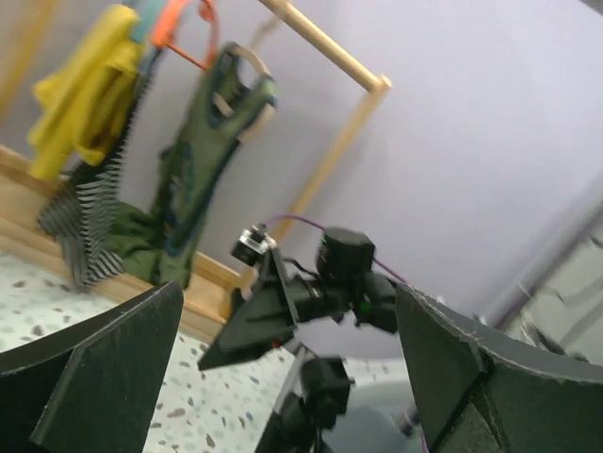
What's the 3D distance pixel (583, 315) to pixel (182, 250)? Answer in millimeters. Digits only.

672

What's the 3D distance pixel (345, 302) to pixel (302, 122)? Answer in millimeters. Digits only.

457

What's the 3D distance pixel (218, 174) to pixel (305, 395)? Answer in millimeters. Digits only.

363

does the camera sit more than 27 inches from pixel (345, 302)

No

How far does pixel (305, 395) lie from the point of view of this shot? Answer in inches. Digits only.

21.7

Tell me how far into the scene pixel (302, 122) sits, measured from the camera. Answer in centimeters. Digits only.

80.0

